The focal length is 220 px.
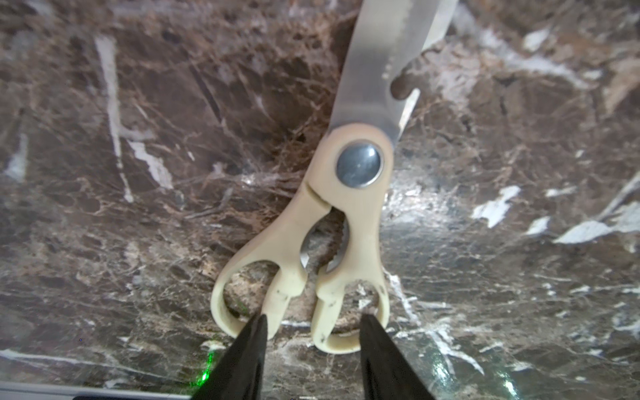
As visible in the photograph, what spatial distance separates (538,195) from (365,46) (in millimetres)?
88

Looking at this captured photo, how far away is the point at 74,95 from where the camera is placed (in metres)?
0.07

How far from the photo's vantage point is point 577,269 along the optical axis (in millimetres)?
109

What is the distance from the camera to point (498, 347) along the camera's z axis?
0.14m

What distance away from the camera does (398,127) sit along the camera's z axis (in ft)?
0.25

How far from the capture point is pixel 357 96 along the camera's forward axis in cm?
6.8

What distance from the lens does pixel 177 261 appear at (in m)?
0.11

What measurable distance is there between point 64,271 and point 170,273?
0.06m

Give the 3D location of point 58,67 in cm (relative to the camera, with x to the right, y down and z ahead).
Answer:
(-7.8, -3.8, 6.8)

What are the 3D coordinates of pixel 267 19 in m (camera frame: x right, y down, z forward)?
(-0.012, -0.046, 0.061)

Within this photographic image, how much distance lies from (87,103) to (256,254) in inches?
2.93

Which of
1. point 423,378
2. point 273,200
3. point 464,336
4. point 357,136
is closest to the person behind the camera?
point 357,136

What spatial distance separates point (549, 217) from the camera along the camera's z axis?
0.09 metres

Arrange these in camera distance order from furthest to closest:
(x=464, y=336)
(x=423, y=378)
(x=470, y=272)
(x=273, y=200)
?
(x=423, y=378) → (x=464, y=336) → (x=470, y=272) → (x=273, y=200)

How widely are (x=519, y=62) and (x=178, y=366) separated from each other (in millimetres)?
239

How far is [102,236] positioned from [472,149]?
0.16m

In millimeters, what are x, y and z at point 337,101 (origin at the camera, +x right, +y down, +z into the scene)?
(7, -28, 68)

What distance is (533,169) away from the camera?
83 mm

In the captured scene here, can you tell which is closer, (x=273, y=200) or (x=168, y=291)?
(x=273, y=200)

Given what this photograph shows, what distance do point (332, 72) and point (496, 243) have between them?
0.329ft

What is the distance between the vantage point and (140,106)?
73 millimetres

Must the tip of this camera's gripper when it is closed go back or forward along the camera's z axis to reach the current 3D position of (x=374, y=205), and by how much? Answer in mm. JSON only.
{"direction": "back", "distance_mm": 18}

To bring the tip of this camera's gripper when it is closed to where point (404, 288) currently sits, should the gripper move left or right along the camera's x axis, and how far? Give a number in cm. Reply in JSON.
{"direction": "right", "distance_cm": 4.8}

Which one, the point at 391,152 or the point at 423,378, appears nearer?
the point at 391,152

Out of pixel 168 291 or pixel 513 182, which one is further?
pixel 168 291

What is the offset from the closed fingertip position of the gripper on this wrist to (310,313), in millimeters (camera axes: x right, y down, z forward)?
(-2, 11, 33)

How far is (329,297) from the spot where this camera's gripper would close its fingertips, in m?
0.01
